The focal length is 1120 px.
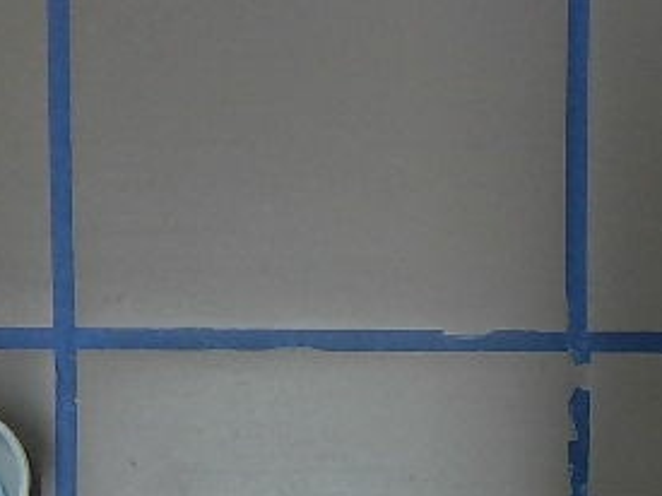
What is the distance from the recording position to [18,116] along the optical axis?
553mm

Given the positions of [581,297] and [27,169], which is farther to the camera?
[27,169]

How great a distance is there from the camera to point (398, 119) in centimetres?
53.1

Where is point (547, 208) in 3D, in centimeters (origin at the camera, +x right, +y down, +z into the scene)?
(10.1, -1.9, 51.9)

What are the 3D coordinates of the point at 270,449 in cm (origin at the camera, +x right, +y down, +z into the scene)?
(-2.9, 9.5, 52.9)

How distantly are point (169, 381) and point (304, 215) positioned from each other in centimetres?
10.0

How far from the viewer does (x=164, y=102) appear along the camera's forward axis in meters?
0.545

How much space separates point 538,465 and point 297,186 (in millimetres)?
173

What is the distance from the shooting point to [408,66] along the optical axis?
20.93 inches

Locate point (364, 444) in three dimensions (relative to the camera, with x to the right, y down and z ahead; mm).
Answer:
(15, 92, 523)

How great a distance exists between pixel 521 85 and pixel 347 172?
0.090m

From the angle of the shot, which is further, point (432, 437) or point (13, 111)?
point (13, 111)

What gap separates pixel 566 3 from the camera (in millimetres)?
524

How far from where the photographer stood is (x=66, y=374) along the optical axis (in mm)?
543

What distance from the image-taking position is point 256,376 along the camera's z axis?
1.745ft

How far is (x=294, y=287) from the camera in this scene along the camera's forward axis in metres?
0.532

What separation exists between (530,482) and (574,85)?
0.187 meters

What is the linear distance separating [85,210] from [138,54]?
3.01 inches

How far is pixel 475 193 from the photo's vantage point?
52.4cm

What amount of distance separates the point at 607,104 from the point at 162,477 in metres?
0.273
